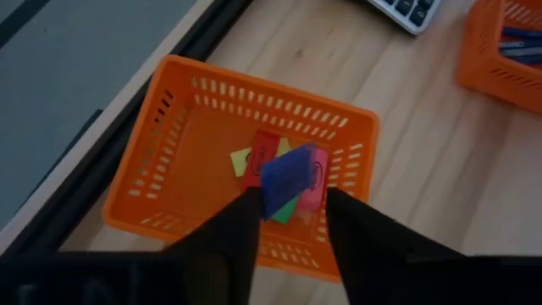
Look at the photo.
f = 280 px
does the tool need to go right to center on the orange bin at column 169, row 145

no

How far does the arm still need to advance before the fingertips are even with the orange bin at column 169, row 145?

100 mm

